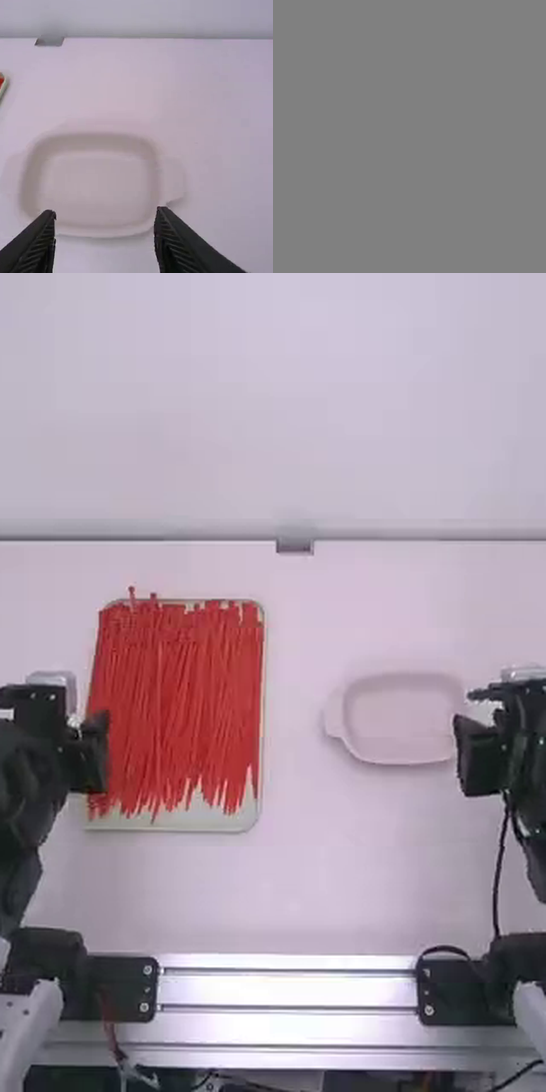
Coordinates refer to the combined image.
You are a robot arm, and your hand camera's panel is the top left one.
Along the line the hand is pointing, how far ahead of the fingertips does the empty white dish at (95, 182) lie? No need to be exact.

~0.19 m

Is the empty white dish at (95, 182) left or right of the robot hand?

left

